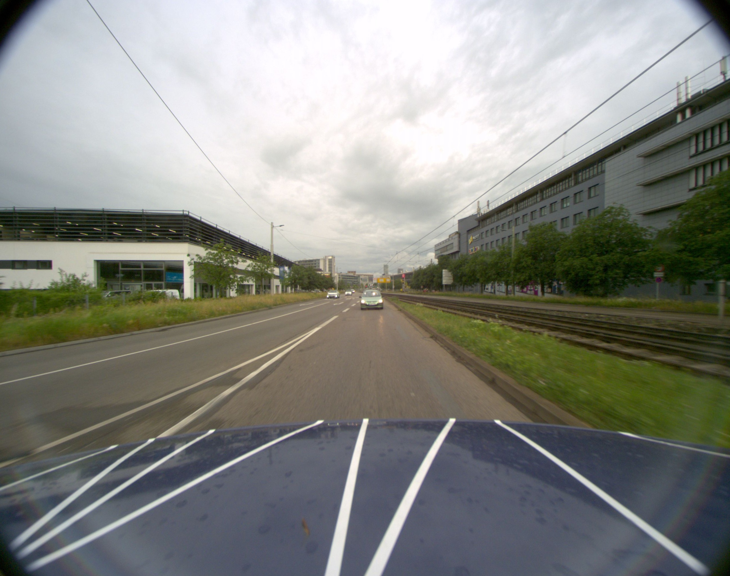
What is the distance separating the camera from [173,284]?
6021cm

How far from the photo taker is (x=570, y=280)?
1056 inches

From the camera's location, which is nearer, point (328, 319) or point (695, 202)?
point (328, 319)

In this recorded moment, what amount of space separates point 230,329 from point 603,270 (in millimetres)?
31935

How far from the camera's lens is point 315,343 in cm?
819

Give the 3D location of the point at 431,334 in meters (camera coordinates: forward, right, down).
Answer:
(8.11, 2.06, 1.39)

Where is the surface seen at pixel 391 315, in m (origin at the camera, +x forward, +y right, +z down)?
(15.05, 1.48, 1.46)

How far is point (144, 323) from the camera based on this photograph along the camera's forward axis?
1170 centimetres

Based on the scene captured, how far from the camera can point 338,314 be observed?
17.1 meters

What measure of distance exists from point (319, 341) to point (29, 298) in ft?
56.8

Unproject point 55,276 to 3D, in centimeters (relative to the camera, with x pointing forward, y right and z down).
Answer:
(3459, -4200, -191)

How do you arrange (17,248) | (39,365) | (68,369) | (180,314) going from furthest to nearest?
1. (17,248)
2. (180,314)
3. (39,365)
4. (68,369)

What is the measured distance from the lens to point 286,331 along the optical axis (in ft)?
35.0

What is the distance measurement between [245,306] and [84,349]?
41.1 ft

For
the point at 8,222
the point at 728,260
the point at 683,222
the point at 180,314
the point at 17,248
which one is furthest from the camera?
the point at 8,222

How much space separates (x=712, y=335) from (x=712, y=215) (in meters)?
17.0

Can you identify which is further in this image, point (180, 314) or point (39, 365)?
point (180, 314)

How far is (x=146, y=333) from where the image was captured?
450 inches

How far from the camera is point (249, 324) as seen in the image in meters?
13.7

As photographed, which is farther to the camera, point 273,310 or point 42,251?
point 42,251

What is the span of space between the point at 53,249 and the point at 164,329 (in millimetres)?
39890

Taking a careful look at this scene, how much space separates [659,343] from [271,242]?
126 feet

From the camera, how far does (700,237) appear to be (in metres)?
19.8
